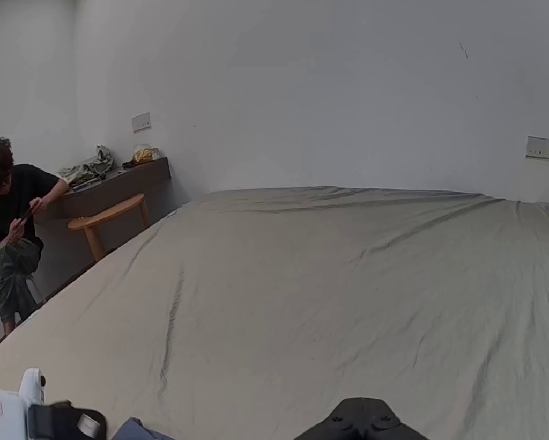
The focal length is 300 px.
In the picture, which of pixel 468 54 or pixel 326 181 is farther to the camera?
pixel 326 181

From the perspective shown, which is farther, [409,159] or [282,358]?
[409,159]

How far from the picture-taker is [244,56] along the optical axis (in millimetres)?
1419

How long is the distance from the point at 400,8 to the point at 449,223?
0.945 m

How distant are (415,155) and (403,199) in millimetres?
225

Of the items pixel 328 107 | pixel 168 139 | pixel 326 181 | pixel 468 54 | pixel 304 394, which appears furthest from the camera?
pixel 168 139

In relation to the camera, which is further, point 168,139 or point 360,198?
point 168,139

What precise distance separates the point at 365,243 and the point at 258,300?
364 mm

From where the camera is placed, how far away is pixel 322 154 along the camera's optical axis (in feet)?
4.668

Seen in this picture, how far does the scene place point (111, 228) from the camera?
150.5 cm

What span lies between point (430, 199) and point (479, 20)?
82.9 centimetres

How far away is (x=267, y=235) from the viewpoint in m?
1.034

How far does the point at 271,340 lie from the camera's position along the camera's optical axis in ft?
1.815

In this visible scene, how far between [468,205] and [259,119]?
105.3cm

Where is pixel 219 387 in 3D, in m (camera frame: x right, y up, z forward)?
(-0.109, -0.274, 0.466)

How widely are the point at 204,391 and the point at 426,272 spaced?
56.1 cm

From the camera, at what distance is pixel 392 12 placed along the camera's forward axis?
106.2 centimetres

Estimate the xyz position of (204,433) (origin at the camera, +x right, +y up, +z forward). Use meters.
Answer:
(-0.128, -0.308, 0.383)

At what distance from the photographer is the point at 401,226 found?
0.933 meters

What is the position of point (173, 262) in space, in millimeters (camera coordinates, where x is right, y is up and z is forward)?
(-333, -126, 971)

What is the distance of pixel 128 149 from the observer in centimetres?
197.8

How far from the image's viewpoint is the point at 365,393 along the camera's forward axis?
15.44 inches

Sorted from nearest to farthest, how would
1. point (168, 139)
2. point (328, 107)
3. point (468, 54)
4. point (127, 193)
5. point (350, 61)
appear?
point (468, 54) < point (350, 61) < point (328, 107) < point (127, 193) < point (168, 139)
